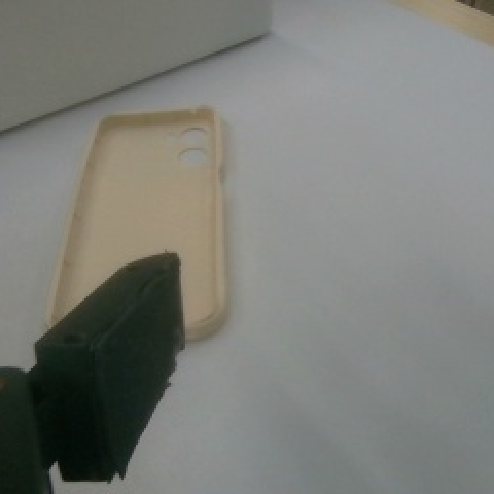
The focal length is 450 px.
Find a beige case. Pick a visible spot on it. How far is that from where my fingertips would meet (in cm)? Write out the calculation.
Where the fingertips would meet: pixel (345, 272), depth ≈ 11.2 cm
Beige case: pixel (147, 217), depth ≈ 24.7 cm
Ahead = object depth − fingertip depth = 24.7 − 11.2 = 13.5 cm
Right of the fingertips ≈ -9.9 cm
Down from the fingertips ≈ -2.3 cm
Straight-line distance = √(ahead² + right² + down²) = √(13.5² + (-9.9)² + (-2.3)²) = 16.9 cm
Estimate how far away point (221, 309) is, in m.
0.21
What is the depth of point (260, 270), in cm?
22.7
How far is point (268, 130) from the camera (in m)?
0.30
